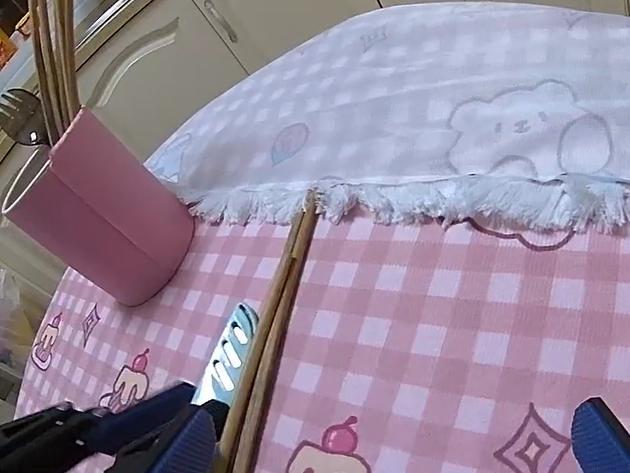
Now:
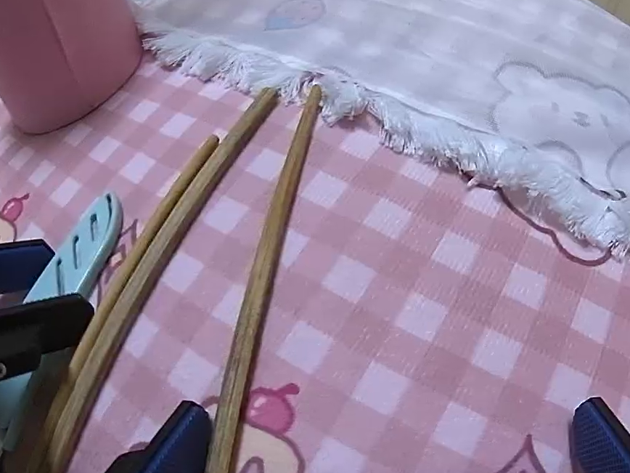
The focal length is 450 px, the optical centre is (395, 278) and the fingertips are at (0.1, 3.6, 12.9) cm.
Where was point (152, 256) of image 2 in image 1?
[264, 365]
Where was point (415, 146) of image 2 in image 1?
[397, 214]
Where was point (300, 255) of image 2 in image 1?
[338, 327]
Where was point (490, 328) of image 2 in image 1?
[481, 330]
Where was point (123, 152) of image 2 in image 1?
[205, 298]
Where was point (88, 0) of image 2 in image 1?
[133, 199]
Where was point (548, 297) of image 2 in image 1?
[524, 289]
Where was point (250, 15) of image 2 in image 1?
[258, 158]
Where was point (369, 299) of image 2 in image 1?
[390, 341]
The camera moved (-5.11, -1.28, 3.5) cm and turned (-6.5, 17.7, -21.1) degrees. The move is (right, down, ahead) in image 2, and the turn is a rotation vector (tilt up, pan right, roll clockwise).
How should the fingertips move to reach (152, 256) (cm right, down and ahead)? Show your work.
Match in image 1: (264, 365)
Lens distortion: too large to triangulate
Depth by eye: about 12.8 cm
Right of the camera: about -7.7 cm
Down from the camera: about -0.7 cm
Offset = (right, down, depth) - fingertips = (-7.7, -0.7, 12.8) - (0.1, 3.6, 12.9) = (-7.8, -4.3, -0.1) cm
If I closed now, would that point be between the fingertips? no
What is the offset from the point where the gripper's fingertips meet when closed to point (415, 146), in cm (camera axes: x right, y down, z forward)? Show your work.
Match in image 1: (397, 214)
Lens distortion: small
Without the rotation = (397, 214) rotated by (6.5, -17.7, 21.1) degrees = (290, 137)
Parallax in x = 290 - 415 = -125 px
Pixels from centre = 290 - 395 = -105 px
Depth = (focal length * move right - pixels from centre * move ahead) / parallax = (450 * (-5.11) - (-105) * 3.5) / (-125) = (-2299.5 - (-367.5)) / (-125) = -1932 / (-125) = 15.5 cm
Right of the camera: about 0.7 cm
Down from the camera: about -4.7 cm
Offset = (right, down, depth) - fingertips = (0.7, -4.7, 15.5) - (0.1, 3.6, 12.9) = (0.6, -8.3, 2.6) cm
If I closed now, would that point be between the fingertips? no
